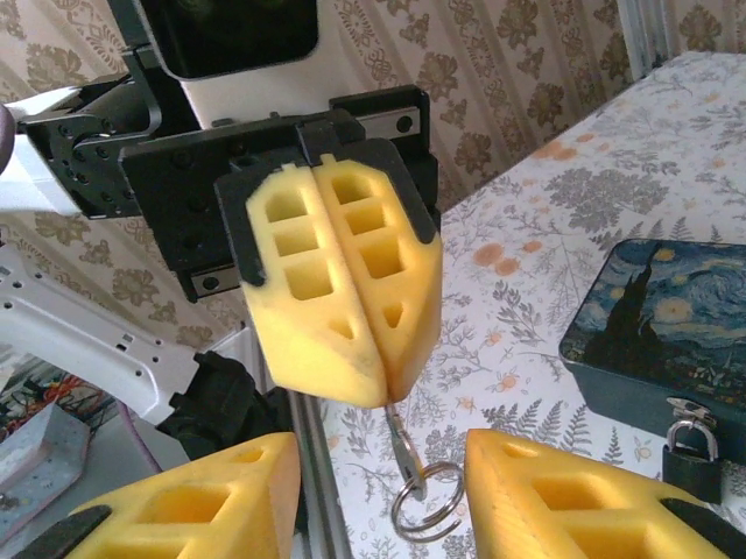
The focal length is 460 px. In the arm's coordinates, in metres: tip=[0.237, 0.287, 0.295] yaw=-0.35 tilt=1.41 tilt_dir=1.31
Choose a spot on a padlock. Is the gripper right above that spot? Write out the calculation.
Padlock: pixel (689, 457)
Going straight down, the gripper lands: below the picture
Error right in the picture ≈ 0.090 m
Error up in the picture ≈ 0.107 m
Picture right, in the arm's axes = (cos(yaw), sin(yaw)) = (cos(-0.35), sin(-0.35)) = (0.939, -0.343)
Picture up, in the arm's axes = (-sin(yaw), cos(yaw)) = (0.343, 0.939)
Move = error right × picture right + error up × picture up = 0.090 × (0.939, -0.343) + 0.107 × (0.343, 0.939) = (0.121, 0.070) m
Target = tip + move = (0.237, 0.287) + (0.121, 0.070) = (0.358, 0.357) m
Distance to move = √(0.121² + 0.070²) = 0.140 m
Lined up (within 0.02 m)? 0.140 ≥ 0.02, so no
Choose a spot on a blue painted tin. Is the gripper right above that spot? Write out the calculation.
Blue painted tin: pixel (653, 320)
Going straight down, the gripper lands: below the picture
Error right in the picture ≈ 0.110 m
Error up in the picture ≈ 0.179 m
Picture right, in the arm's axes = (cos(yaw), sin(yaw)) = (cos(-0.35), sin(-0.35)) = (0.939, -0.343)
Picture up, in the arm's axes = (-sin(yaw), cos(yaw)) = (0.343, 0.939)
Move = error right × picture right + error up × picture up = 0.110 × (0.939, -0.343) + 0.179 × (0.343, 0.939) = (0.165, 0.130) m
Target = tip + move = (0.237, 0.287) + (0.165, 0.130) = (0.402, 0.417) m
Distance to move = √(0.165² + 0.130²) = 0.210 m
Lined up (within 0.02 m)? 0.210 ≥ 0.02, so no
